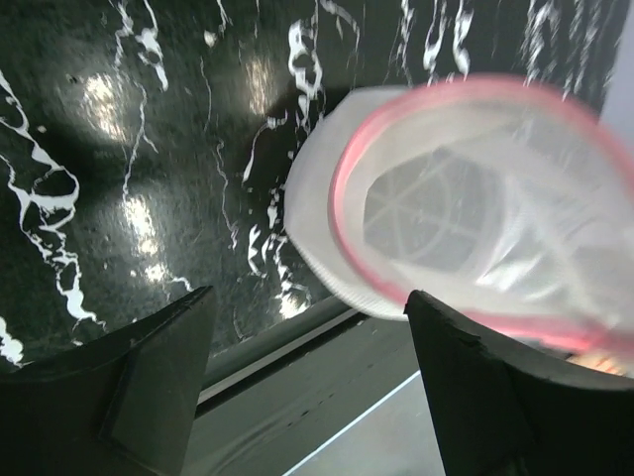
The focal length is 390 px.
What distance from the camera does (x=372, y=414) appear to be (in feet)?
1.413

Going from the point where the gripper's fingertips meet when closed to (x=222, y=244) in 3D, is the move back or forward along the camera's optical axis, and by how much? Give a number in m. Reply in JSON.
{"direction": "forward", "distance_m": 0.096}

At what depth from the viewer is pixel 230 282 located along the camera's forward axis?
25.8cm

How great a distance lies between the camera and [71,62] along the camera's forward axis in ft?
0.550

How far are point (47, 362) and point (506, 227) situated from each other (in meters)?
0.203

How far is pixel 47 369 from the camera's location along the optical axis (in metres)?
0.068

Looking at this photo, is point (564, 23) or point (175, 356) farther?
point (564, 23)

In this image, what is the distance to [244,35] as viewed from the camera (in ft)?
0.693

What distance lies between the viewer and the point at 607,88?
57.6 cm

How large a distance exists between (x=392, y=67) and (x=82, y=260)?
0.799 ft

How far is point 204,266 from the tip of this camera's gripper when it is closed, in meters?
0.116

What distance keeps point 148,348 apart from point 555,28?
1.701 ft

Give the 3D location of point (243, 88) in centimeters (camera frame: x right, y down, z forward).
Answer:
(-4.3, -8.8, 22.1)

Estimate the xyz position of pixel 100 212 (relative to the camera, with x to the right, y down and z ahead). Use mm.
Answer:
(-110, -15, 194)

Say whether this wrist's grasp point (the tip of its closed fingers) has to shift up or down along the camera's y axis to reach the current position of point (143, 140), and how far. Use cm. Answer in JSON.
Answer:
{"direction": "up", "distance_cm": 7.1}

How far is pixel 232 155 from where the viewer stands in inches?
9.03

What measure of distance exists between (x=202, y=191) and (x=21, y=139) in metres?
0.087

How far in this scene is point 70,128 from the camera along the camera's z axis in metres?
0.175

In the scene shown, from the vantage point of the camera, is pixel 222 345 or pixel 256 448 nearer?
pixel 222 345

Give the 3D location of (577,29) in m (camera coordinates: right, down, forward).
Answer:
(0.307, -0.252, 0.454)

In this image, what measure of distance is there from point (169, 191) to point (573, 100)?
541 millimetres

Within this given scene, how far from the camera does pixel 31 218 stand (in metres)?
0.177

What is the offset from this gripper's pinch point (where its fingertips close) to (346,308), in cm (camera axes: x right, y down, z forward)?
(2.7, 4.2, 20.3)

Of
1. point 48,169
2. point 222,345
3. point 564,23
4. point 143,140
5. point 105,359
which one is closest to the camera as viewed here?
point 105,359

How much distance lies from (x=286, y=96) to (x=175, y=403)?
0.191 m

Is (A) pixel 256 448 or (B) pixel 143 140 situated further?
(A) pixel 256 448

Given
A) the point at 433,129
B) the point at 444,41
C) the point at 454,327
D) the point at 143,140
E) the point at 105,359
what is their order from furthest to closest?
the point at 444,41 → the point at 433,129 → the point at 143,140 → the point at 454,327 → the point at 105,359
